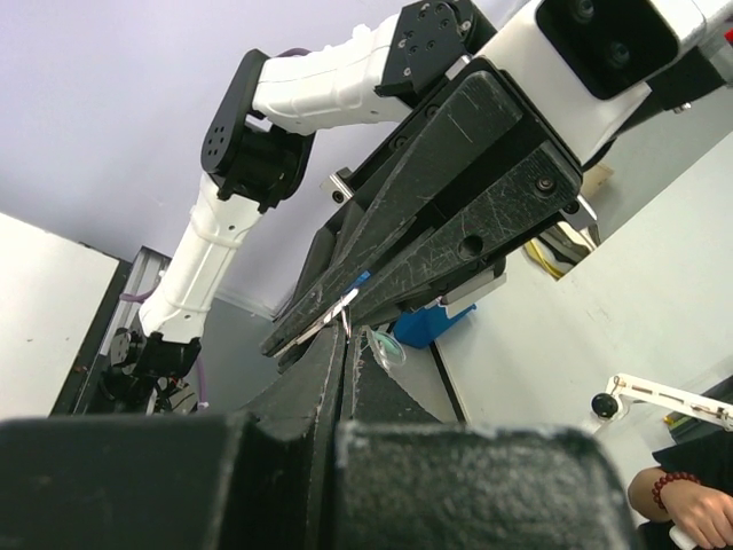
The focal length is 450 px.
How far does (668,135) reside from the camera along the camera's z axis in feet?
8.320

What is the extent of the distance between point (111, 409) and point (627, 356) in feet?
7.009

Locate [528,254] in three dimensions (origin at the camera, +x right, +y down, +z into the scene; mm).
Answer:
(1017, -156, 2780)

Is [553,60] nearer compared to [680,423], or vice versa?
[553,60]

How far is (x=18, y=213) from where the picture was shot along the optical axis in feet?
2.388

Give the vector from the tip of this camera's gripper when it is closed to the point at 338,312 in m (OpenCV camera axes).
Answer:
(-0.004, -0.006, 0.005)

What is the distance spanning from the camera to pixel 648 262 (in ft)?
7.030

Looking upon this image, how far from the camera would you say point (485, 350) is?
9.037 feet

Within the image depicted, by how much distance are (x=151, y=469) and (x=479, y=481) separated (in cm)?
2.3

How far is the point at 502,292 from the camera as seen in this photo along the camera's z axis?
282.1 cm

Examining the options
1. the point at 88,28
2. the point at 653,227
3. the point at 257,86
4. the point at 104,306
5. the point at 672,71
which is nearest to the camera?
the point at 672,71

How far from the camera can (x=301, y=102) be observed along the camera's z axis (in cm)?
38.8

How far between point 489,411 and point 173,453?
8.963 feet

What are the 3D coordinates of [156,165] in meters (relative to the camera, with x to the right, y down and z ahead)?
(-0.335, -0.185, 0.722)

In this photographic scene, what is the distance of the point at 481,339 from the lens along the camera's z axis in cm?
280.2

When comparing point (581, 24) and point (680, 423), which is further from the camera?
point (680, 423)

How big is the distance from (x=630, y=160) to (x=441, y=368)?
1725 millimetres

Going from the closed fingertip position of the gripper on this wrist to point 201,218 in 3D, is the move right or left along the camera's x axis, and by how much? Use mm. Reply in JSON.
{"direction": "left", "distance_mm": 165}

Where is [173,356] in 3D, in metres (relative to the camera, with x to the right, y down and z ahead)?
(-0.232, 0.093, 0.546)

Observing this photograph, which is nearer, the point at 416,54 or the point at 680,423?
the point at 416,54

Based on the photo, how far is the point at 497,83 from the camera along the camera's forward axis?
149mm

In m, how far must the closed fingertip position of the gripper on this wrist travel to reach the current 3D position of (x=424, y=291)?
0.056

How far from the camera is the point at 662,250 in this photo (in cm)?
210.8

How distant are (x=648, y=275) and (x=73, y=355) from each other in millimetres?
2315

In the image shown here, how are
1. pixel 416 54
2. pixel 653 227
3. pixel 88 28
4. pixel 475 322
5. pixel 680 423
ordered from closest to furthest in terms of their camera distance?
pixel 416 54
pixel 88 28
pixel 680 423
pixel 653 227
pixel 475 322

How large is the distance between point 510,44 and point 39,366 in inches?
24.94

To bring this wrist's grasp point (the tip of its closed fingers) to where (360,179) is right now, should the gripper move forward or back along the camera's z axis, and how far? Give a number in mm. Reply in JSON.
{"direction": "forward", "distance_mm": 61}
